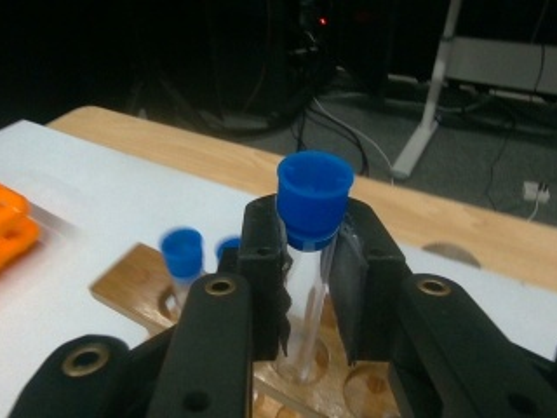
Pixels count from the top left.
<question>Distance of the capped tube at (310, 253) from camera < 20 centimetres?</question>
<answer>Yes</answer>
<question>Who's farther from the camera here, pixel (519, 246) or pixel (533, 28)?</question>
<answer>Pixel (533, 28)</answer>
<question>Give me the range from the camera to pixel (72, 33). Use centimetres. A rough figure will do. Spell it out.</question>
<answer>One hundred twenty-six centimetres</answer>
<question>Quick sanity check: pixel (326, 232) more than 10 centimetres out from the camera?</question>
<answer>No</answer>
